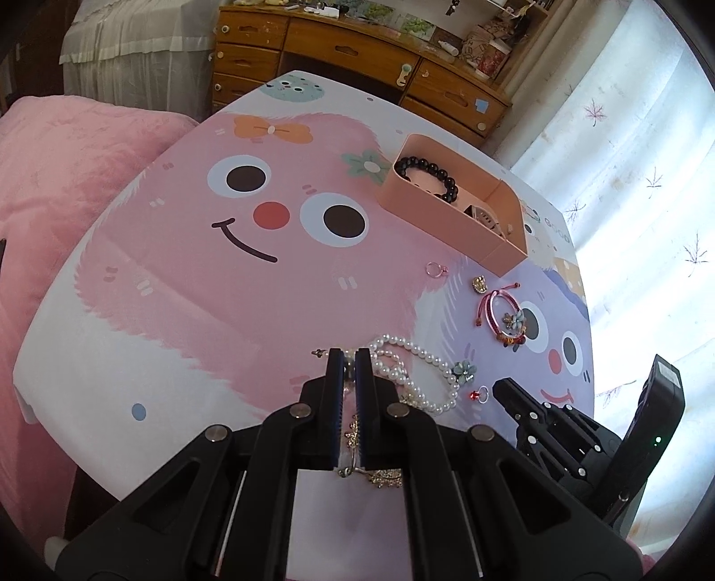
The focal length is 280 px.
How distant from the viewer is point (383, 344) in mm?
215

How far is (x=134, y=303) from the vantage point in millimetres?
167

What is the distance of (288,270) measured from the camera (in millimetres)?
222

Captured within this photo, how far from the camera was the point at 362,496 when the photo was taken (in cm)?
15.3

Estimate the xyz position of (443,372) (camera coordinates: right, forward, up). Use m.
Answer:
(0.080, 0.217, -0.080)

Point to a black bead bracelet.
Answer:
(431, 170)

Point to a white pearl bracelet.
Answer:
(425, 371)

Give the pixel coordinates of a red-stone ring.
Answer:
[479, 396]

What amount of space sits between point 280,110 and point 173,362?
0.353 m

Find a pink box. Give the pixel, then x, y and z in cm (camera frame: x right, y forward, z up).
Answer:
(452, 215), at (10.3, 26.0, 6.6)

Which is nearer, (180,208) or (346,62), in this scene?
(180,208)

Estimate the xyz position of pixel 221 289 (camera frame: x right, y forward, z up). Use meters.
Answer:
(-0.100, 0.197, -0.008)

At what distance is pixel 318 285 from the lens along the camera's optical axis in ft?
0.734

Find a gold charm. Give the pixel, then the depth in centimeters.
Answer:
[479, 284], 27.4 centimeters

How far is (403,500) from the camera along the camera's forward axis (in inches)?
6.16

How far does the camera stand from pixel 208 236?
21.4 cm

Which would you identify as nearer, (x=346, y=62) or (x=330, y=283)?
(x=330, y=283)

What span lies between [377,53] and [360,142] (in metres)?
0.683

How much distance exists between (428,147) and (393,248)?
0.172m

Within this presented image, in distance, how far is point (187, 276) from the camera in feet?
0.632

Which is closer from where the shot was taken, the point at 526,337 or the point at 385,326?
the point at 385,326

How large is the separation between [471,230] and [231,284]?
235mm

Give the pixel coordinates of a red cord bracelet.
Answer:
(505, 313)
